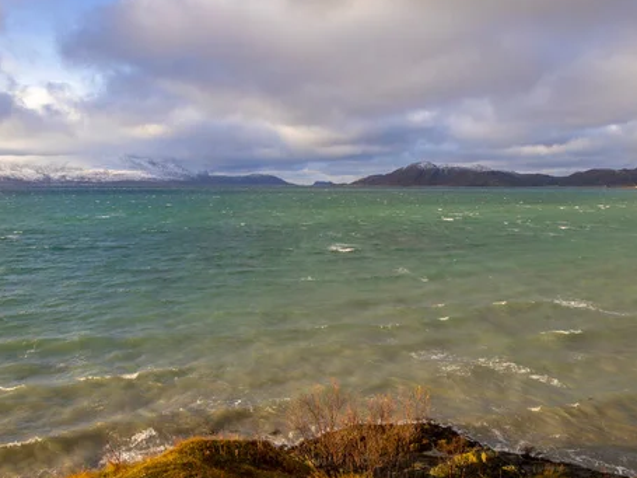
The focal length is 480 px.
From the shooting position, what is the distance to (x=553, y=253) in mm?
47791

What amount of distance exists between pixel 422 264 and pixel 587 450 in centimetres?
2963

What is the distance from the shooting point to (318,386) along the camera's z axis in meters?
17.8

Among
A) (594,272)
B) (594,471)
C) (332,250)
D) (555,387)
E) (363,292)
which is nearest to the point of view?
(594,471)

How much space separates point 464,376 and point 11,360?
18963 mm

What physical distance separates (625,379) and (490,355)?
499 cm

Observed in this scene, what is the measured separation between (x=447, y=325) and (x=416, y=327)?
1.63m

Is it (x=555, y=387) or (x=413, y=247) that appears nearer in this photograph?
(x=555, y=387)

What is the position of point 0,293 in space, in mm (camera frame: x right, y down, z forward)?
(-21340, 3696, 33158)

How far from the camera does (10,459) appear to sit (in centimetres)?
1380

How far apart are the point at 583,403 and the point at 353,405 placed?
7.85 m

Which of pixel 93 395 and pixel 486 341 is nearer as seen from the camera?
pixel 93 395

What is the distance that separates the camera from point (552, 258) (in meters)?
44.4

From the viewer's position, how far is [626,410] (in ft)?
50.6

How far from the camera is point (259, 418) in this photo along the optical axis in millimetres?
15659

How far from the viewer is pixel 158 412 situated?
16.2 meters

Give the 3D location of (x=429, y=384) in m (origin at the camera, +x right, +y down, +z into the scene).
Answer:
(4.12, 5.41, 17.66)

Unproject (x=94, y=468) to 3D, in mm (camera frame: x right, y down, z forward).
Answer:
(-6073, 6244, 13210)

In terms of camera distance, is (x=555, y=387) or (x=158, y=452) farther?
(x=555, y=387)

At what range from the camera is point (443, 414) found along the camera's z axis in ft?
51.2

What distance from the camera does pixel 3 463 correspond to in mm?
13606

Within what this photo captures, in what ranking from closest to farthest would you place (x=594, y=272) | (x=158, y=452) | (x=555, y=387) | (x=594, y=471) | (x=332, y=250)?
(x=594, y=471) → (x=158, y=452) → (x=555, y=387) → (x=594, y=272) → (x=332, y=250)

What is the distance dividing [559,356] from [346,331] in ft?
31.8
